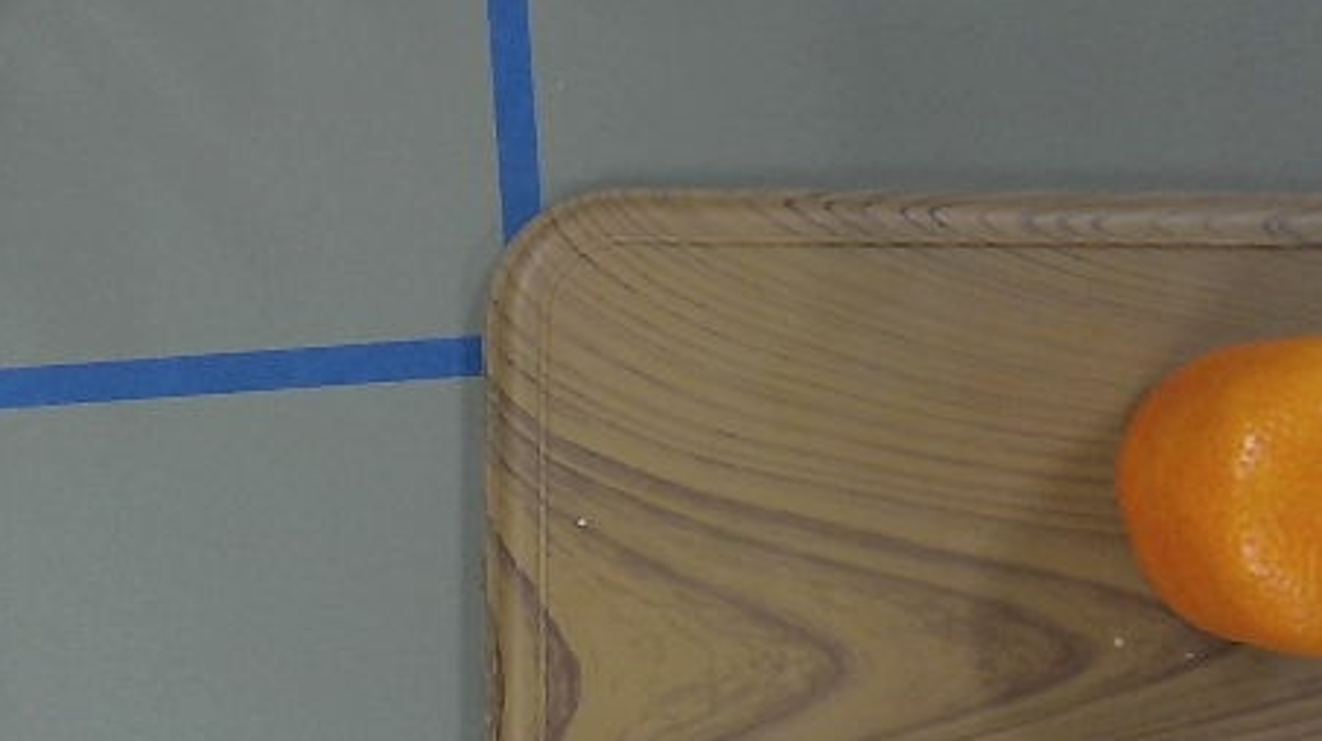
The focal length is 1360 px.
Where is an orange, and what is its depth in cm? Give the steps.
Pixel: (1256, 468)
Opposite edges: (1256, 342), (1256, 643)
Span in the image = 643 - 342 = 301 px
Physical span ~ 6.6 cm
Distance = focal length * physical span / span in the image = 1360 * 6.6 / 301 = 29.8 cm
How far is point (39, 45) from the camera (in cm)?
34.5
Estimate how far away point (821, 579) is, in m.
0.332
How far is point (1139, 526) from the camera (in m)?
0.310
